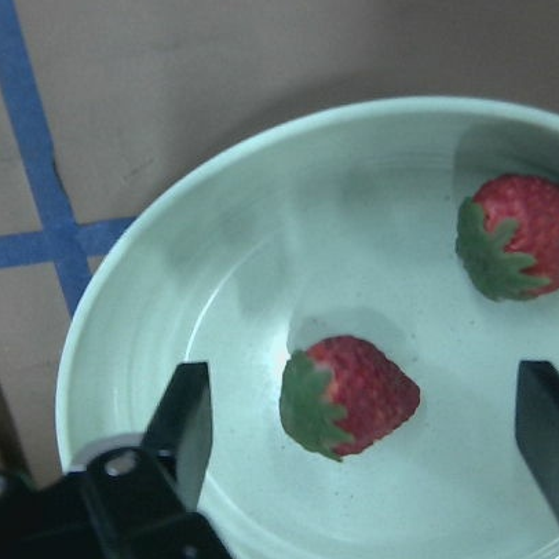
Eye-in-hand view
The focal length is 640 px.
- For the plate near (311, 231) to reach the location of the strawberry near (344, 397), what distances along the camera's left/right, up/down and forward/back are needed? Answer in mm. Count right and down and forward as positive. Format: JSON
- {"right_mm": 9, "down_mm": 43, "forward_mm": -8}
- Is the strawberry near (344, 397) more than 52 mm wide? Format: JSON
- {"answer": false}
